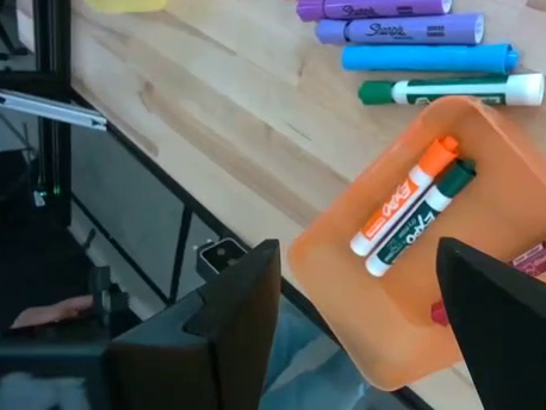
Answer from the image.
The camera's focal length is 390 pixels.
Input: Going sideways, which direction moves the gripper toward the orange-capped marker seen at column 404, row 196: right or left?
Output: right
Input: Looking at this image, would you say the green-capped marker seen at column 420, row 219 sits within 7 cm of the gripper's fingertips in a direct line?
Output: no
